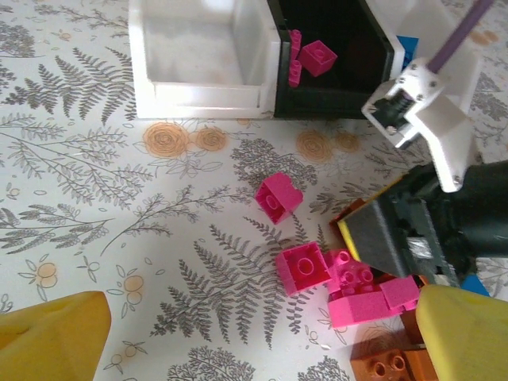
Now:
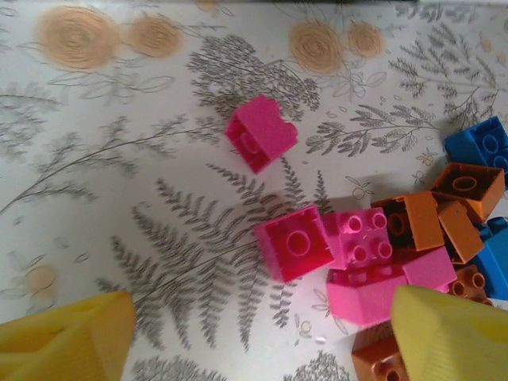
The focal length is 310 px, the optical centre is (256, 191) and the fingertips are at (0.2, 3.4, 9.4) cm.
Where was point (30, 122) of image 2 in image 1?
[135, 186]
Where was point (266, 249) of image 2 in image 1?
[283, 271]
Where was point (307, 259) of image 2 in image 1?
[312, 277]
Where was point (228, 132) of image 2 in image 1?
[257, 197]
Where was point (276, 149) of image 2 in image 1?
[290, 205]
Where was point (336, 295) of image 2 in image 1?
[335, 308]
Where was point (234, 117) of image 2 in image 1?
[262, 185]
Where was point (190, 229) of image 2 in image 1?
[231, 258]
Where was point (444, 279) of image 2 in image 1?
[411, 296]
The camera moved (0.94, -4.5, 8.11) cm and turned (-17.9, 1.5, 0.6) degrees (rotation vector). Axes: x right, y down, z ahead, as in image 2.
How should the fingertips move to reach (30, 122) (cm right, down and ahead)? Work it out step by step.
Same point in image 1: (135, 186)
Lens distortion: small
Corrected for the turn = (135, 186) rotated by (17.9, -1.5, -0.6) degrees = (118, 86)
Parallax in x = 118 - 30 = 88 px
Pixels from centre = 118 - 256 = -138 px
Depth = (focal length × move right - pixels from centre × move ahead) / parallax = (310 × 0.94 - (-138) × 8.11) / 88 = (291.4 - (-1119.18)) / 88 = 1410.58 / 88 = 16.0 cm
Right of the camera = (x - centre x) × depth / focal length = (30 - 256) × 16.0 / 310 = -11.7 cm
Down from the camera = (y - centre y) × depth / focal length = (122 - 191) × 16.0 / 310 = -3.6 cm
From the fingertips = (right, down, depth) - fingertips = (-11.7, -3.6, 16.0) - (0.2, 3.4, 9.4) = (-11.9, -7.0, 6.6) cm
Between the fingers? no
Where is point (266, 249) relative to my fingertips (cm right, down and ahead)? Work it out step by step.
Same point in image 1: (283, 271)
Lens distortion: small
Corrected for the turn = (283, 271) rotated by (17.9, -1.5, -0.6) degrees = (274, 172)
Parallax in y = 172 - 249 = -77 px
Pixels from centre = 172 - 191 = -19 px
Depth = (focal length × move down - pixels from centre × move ahead) / parallax = (310 × (-4.5) - (-19) × 8.11) / (-77) = (-1395 - (-154.09)) / (-77) = -1240.91 / (-77) = 16.1 cm
Right of the camera = (x - centre x) × depth / focal length = (266 - 256) × 16.1 / 310 = 0.5 cm
Down from the camera = (y - centre y) × depth / focal length = (249 - 191) × 16.1 / 310 = 3.0 cm
From the fingertips = (right, down, depth) - fingertips = (0.5, 3.0, 16.1) - (0.2, 3.4, 9.4) = (0.3, -0.4, 6.7) cm
Between the fingers? no
